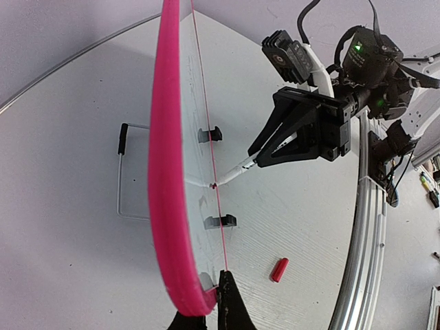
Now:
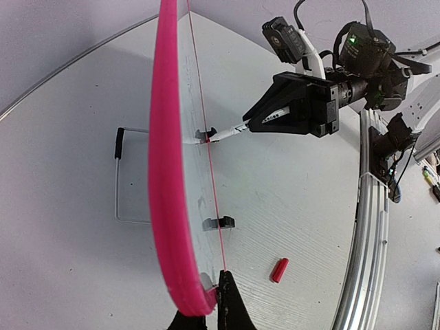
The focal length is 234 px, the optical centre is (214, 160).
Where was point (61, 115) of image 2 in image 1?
[64, 109]
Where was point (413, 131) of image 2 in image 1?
[412, 138]
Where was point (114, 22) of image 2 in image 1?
[119, 18]
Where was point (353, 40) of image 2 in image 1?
[358, 47]
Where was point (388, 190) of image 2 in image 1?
[386, 194]
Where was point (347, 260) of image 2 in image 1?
[345, 262]
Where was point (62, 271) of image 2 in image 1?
[61, 266]
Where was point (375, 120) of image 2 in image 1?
[375, 125]
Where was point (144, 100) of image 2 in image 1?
[147, 97]
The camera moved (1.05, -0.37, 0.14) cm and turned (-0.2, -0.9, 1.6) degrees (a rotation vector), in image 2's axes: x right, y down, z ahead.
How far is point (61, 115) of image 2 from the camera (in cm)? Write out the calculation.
In image 1: (64, 109)
Lens distortion: too large to triangulate
Depth: about 35.2 cm
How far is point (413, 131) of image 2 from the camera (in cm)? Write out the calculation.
In image 1: (412, 138)
Lens distortion: too large to triangulate
Depth: about 42.4 cm
